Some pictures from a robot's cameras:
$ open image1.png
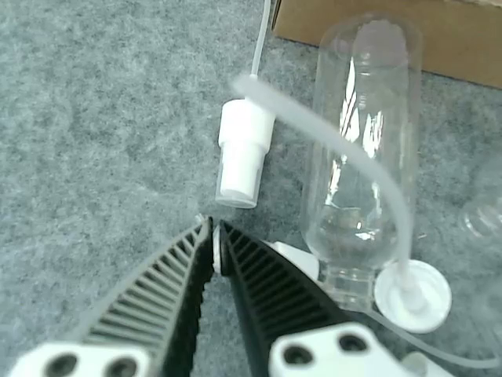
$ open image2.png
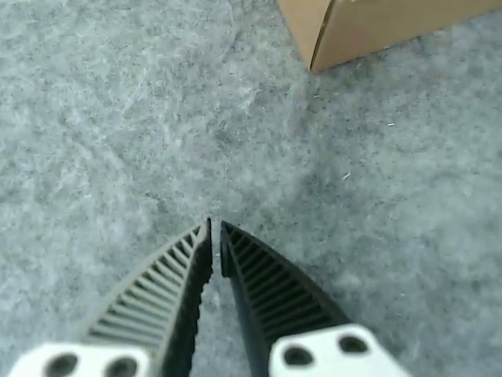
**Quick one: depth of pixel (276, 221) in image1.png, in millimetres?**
162 millimeters from the camera.

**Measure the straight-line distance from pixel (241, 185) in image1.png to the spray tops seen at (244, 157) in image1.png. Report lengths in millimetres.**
My estimate is 12 millimeters.

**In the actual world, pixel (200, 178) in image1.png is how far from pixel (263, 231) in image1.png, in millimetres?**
It's about 39 millimeters.

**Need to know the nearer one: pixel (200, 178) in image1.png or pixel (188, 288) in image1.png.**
That's pixel (188, 288) in image1.png.

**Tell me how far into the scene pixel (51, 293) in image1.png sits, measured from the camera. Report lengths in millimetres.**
146 millimeters.

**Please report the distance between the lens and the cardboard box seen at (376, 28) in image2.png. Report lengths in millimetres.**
It's about 172 millimeters away.

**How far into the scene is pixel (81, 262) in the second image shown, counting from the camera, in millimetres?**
About 179 millimeters from the camera.

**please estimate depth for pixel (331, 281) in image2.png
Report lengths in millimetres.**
Maybe 172 millimeters.

